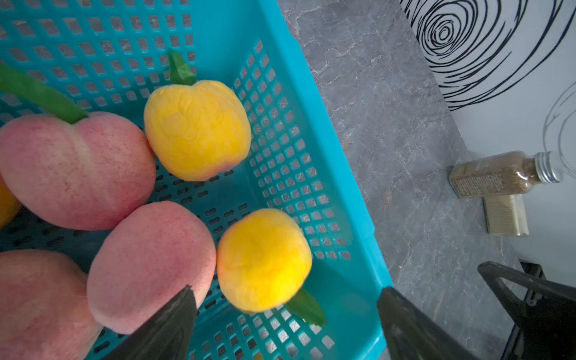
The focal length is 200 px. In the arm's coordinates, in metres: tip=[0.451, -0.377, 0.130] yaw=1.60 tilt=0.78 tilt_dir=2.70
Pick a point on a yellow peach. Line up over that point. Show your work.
Yellow peach: pixel (264, 260)
Where the gripper would land: (260, 276)
Offset right in the image ≈ 0.002 m
Offset up in the image ≈ 0.010 m
Image right, in the arm's axes = (cos(yaw), sin(yaw)) = (cos(1.60), sin(1.60)) = (-0.029, 1.000)
Image up, in the arm's axes = (-sin(yaw), cos(yaw)) = (-1.000, -0.029)
Move = offset right × image right + offset up × image up = 0.002 × (-0.029, 1.000) + 0.010 × (-1.000, -0.029) = (-0.010, 0.002) m
New position = tip + move = (0.451, -0.377) + (-0.010, 0.002) = (0.441, -0.375) m
Distance to move = √((-0.010)² + 0.002²) = 0.010 m
Lined up to begin with (within 0.02 m)? 0.010 < 0.02, so yes
